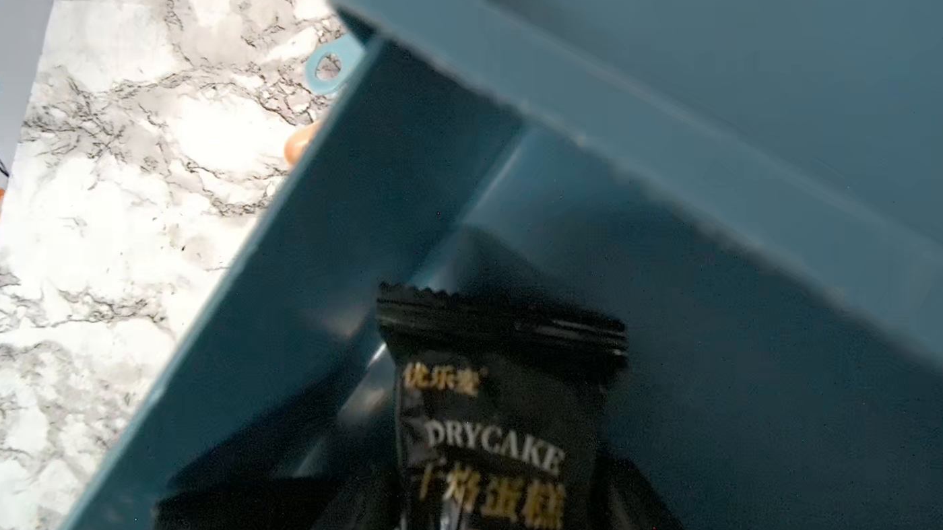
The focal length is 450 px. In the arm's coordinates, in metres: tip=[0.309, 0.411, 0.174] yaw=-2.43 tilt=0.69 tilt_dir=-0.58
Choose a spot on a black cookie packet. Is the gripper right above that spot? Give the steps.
Black cookie packet: pixel (499, 429)
Spot straight below the gripper: (484, 494)
Offset right in the image ~ 0.006 m
Offset up in the image ~ 0.015 m
Image right, in the arm's axes = (cos(yaw), sin(yaw)) = (cos(-2.43), sin(-2.43)) = (-0.757, -0.653)
Image up, in the arm's axes = (-sin(yaw), cos(yaw)) = (0.653, -0.757)
Move = offset right * image right + offset up * image up = 0.006 * (-0.757, -0.653) + 0.015 * (0.653, -0.757) = (0.005, -0.015) m
Target = tip + move = (0.309, 0.411) + (0.005, -0.015) = (0.314, 0.396) m
Length of the move = sqrt(0.005**2 + (-0.015)**2) = 0.016 m
Lined up (within 0.02 m)? 0.016 < 0.02, so yes
